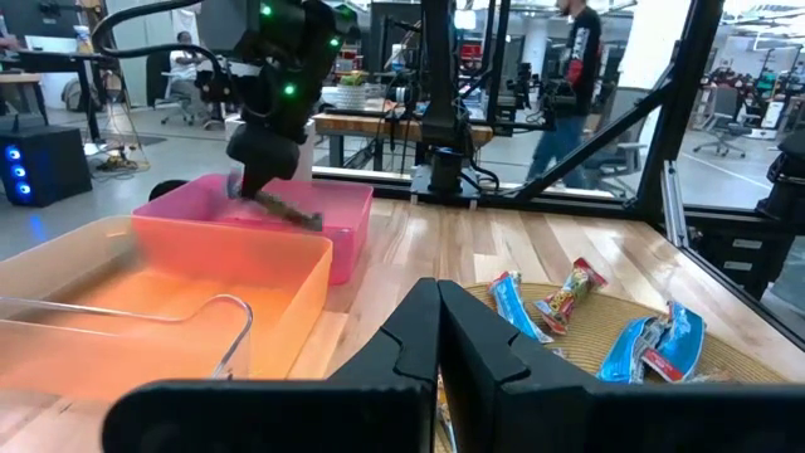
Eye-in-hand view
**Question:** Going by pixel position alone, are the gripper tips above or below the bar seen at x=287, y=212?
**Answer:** below

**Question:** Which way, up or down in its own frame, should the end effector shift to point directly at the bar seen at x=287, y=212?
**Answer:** down

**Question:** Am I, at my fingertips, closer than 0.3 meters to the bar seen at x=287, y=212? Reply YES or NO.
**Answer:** NO

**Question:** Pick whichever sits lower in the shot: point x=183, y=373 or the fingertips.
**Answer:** point x=183, y=373

